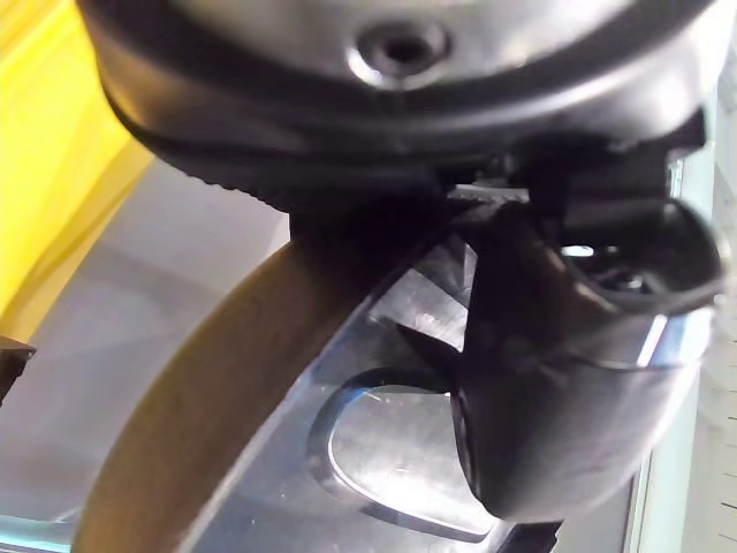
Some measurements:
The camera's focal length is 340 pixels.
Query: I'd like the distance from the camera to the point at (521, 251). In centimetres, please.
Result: 4.6 centimetres
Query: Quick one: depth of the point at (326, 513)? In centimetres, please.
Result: 8.2 centimetres
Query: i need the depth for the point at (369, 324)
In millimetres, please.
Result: 68 millimetres
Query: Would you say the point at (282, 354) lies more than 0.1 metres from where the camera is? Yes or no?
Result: no
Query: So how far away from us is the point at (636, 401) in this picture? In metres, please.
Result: 0.042 metres
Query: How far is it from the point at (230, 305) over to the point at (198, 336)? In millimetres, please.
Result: 8 millimetres
